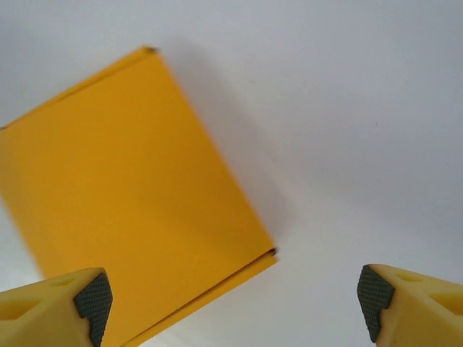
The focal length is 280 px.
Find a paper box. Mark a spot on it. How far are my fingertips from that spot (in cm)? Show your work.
Where the fingertips would meet: pixel (236, 280), depth ≈ 9.4 cm
Paper box: pixel (124, 196), depth ≈ 16.0 cm
Ahead = object depth − fingertip depth = 16.0 − 9.4 = 6.6 cm
Right of the fingertips ≈ -6.3 cm
Down from the fingertips ≈ -2.3 cm
Straight-line distance = √(ahead² + right² + down²) = √(6.6² + (-6.3)² + (-2.3)²) = 9.4 cm
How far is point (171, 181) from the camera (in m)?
0.162
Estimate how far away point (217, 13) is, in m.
0.214
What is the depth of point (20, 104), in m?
0.205
